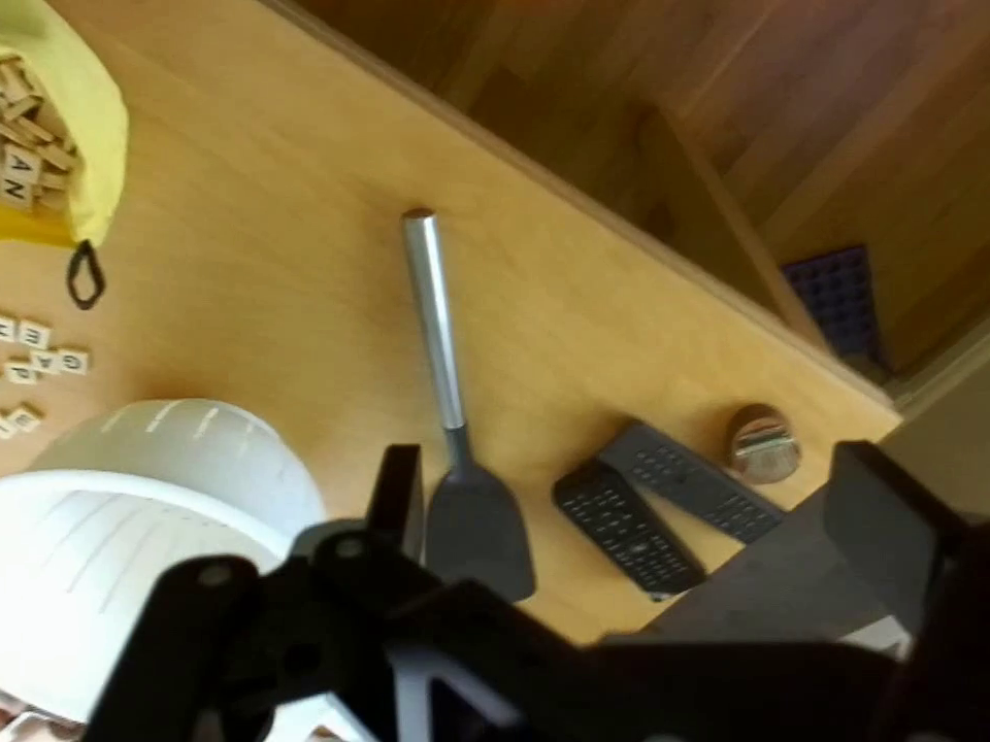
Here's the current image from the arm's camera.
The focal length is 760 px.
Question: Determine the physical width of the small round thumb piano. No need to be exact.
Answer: Roughly 5cm.

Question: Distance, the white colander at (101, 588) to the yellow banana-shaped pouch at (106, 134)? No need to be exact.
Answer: Roughly 35cm.

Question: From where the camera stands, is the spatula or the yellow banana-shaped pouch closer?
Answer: The yellow banana-shaped pouch.

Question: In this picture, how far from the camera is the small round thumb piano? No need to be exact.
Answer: Roughly 57cm.

